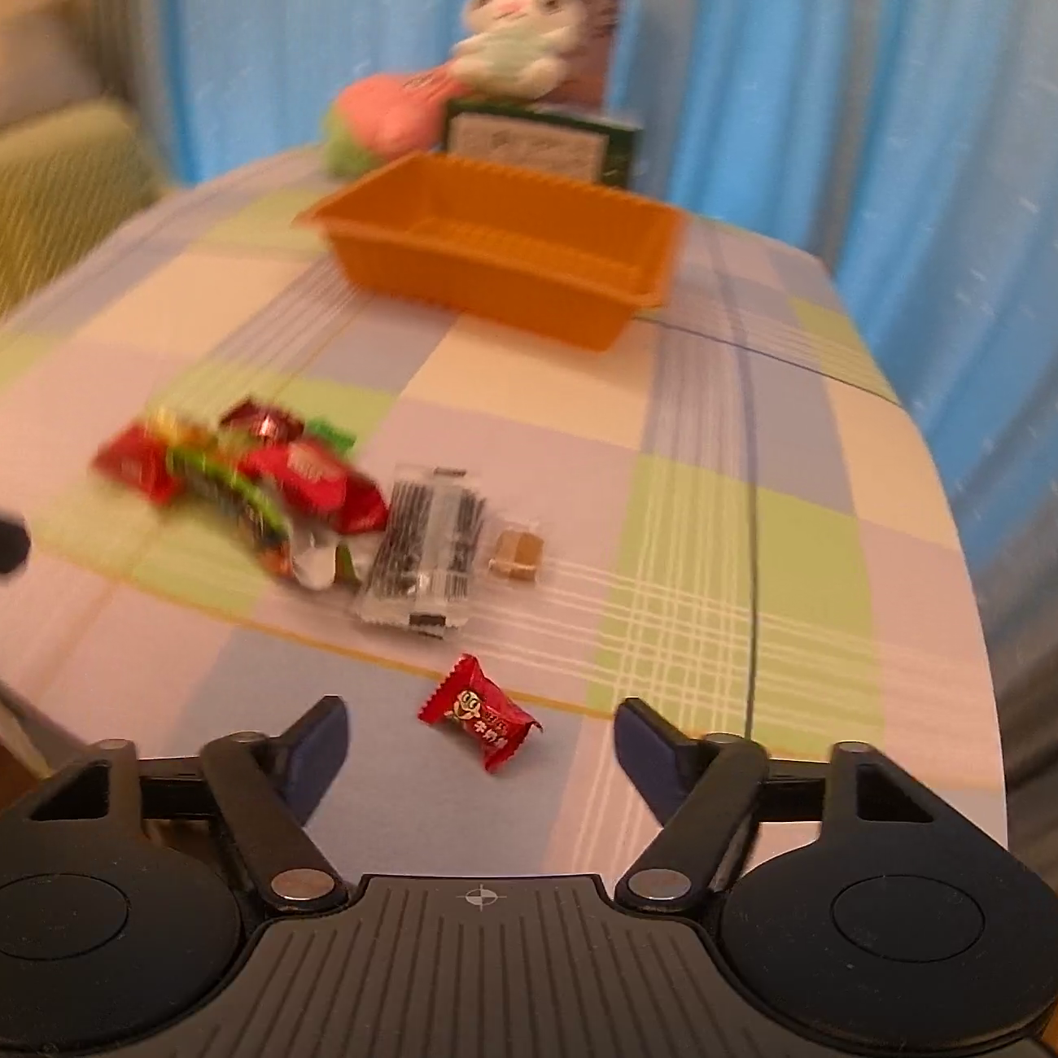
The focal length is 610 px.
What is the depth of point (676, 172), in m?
0.719
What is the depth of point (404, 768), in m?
0.215
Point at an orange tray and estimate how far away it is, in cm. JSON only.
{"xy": [511, 262], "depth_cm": 35.6}
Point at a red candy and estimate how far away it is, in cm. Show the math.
Location: (465, 696)
Edges: (442, 682), (511, 754)
Apparent size = sqrt((511 - 442)**2 + (754 - 682)**2) = 100 px
Real size ~ 3.7 cm
Depth = focal length * real size / apparent size = 610 * 3.7 / 100 = 22.6 cm
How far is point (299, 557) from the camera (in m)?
0.239
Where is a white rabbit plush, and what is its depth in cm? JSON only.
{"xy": [520, 41], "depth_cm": 45.0}
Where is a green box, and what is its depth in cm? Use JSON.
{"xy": [547, 137], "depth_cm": 49.9}
